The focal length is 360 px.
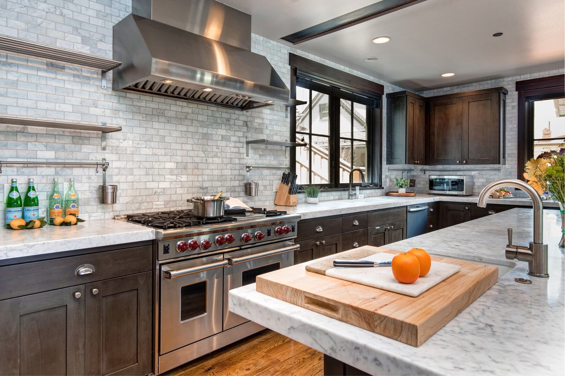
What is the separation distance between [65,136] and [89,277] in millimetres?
1033

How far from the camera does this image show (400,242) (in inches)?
70.2

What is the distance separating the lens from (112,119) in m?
2.56

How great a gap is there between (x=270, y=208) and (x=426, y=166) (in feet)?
11.9

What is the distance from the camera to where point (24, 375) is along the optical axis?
1.67m

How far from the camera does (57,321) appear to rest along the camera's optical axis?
5.80 feet

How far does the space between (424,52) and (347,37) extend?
109 cm

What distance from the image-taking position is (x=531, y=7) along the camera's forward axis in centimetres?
302

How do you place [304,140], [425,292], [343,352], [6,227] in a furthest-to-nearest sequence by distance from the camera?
[304,140], [6,227], [425,292], [343,352]

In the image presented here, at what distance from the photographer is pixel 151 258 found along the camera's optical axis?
210 cm

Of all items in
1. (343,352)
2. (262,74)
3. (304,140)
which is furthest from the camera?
(304,140)

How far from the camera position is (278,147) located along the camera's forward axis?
12.6ft

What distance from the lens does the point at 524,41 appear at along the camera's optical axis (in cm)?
379

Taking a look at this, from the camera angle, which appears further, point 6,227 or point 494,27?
point 494,27

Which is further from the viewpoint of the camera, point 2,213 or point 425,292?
point 2,213

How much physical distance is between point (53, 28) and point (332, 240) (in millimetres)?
2691

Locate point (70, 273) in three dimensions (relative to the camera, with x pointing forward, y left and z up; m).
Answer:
(1.78, 1.06, -0.43)

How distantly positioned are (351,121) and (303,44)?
4.74 feet

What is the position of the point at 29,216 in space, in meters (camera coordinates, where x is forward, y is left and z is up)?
(2.11, 1.49, -0.17)

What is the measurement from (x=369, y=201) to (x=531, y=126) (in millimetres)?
2819

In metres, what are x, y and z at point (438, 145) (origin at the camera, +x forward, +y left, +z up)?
(5.63, -2.47, 0.67)

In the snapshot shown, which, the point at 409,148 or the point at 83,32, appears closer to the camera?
the point at 83,32

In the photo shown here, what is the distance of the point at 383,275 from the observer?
101 centimetres
